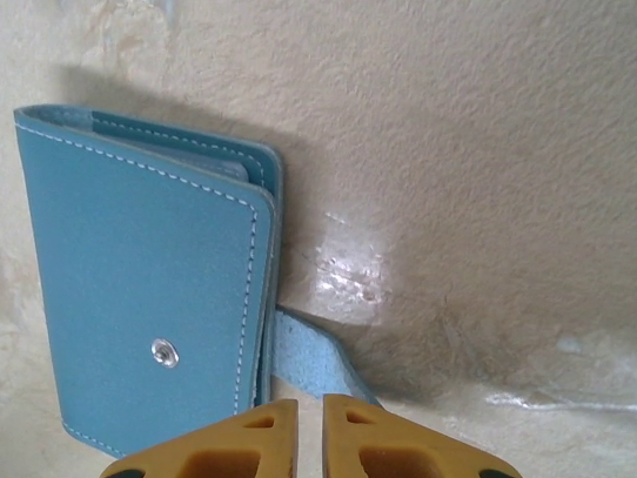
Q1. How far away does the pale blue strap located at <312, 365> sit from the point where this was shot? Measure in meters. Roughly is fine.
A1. 0.11

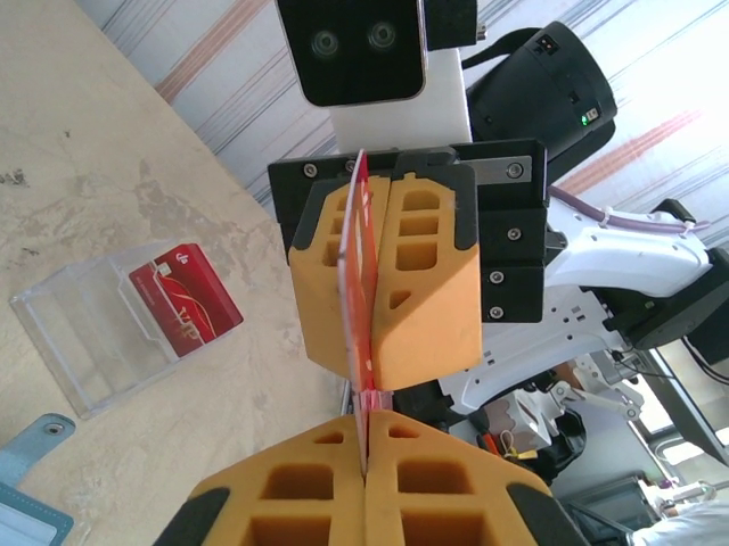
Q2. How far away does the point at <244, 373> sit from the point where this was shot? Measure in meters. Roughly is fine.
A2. 0.48

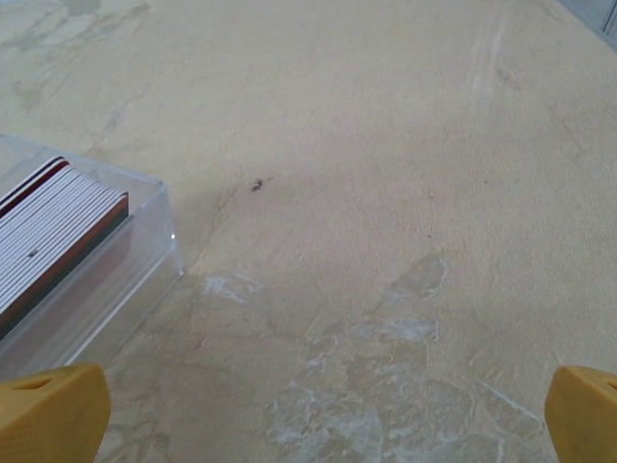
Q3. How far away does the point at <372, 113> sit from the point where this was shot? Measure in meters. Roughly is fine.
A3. 0.23

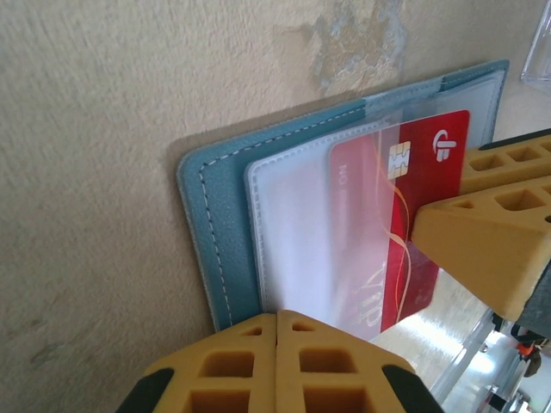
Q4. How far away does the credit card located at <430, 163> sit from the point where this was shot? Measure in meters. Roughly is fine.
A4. 0.11

